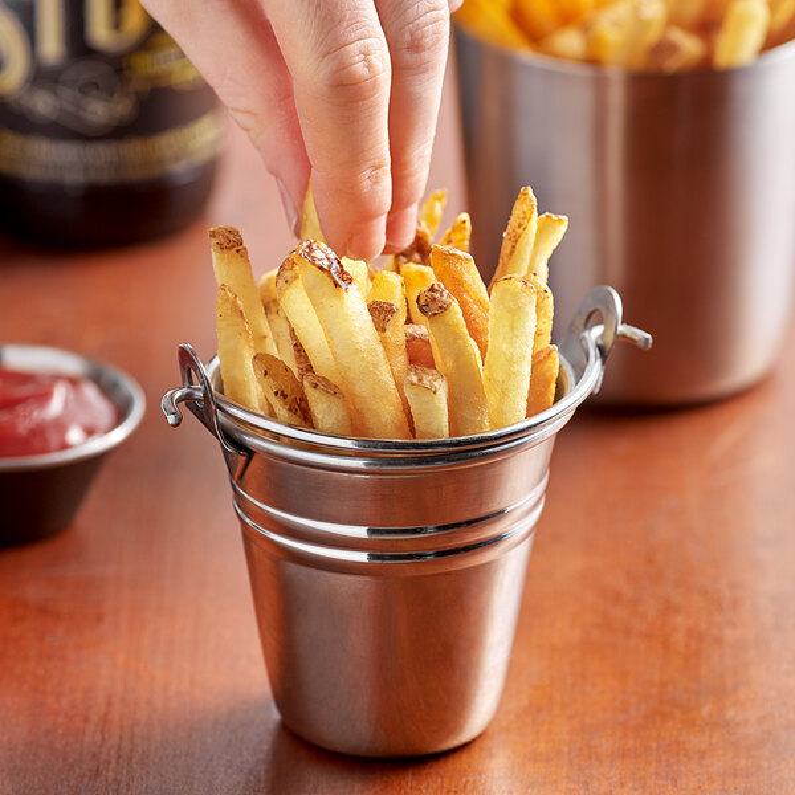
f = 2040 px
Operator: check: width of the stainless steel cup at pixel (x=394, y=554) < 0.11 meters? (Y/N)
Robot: Y.
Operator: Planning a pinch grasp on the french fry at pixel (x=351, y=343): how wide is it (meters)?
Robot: 0.009 meters.
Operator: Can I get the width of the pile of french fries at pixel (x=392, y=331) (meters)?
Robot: 0.069 meters.
